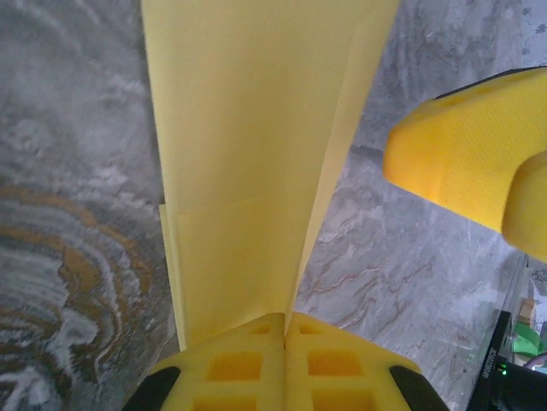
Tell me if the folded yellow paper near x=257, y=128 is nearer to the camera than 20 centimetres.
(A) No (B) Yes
(B) Yes
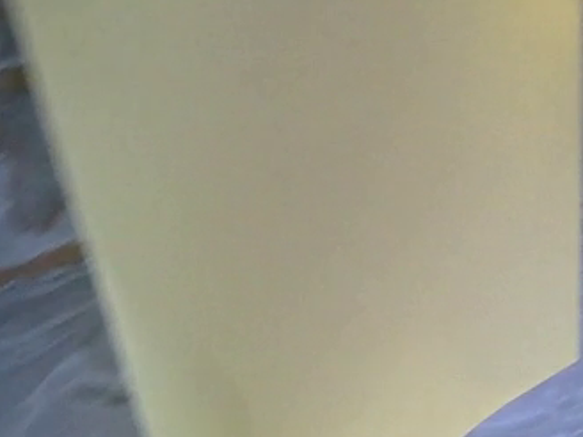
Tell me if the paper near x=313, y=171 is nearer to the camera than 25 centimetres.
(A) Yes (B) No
(A) Yes
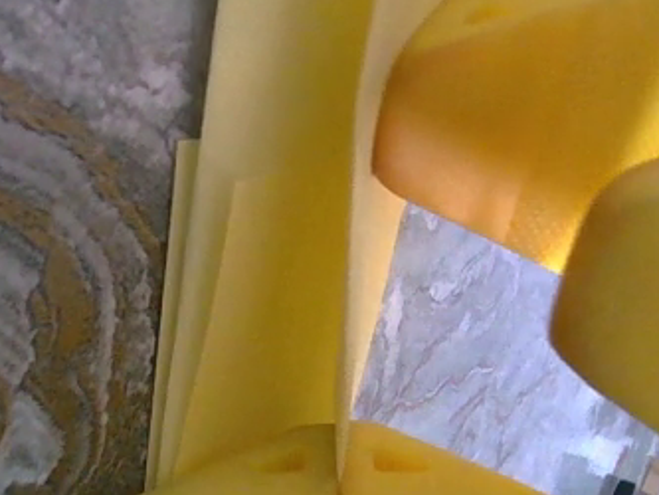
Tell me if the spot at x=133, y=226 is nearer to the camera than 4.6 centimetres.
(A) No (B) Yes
(A) No
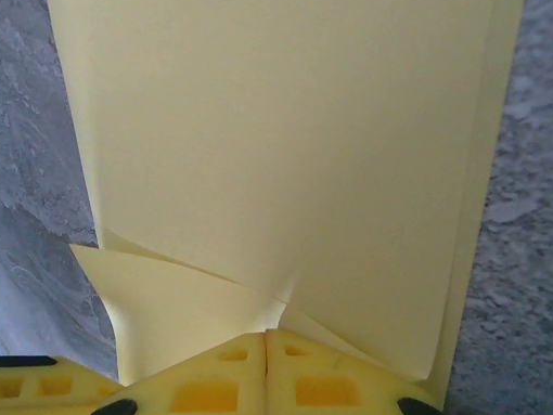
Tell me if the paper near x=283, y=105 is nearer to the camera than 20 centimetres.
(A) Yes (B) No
(A) Yes
